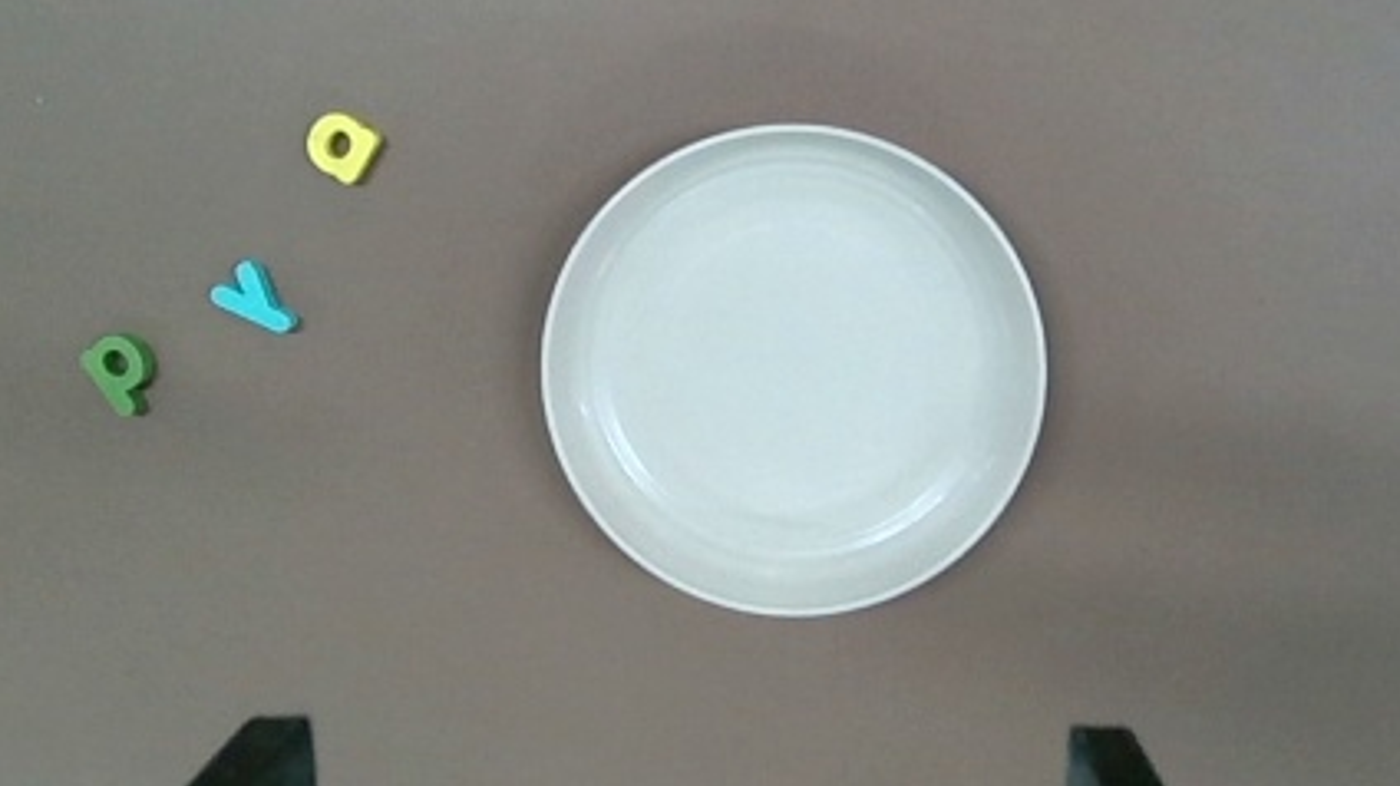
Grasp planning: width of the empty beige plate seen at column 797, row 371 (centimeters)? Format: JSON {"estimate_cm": 20.1}
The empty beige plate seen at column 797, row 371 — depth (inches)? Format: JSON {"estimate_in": 20.7}
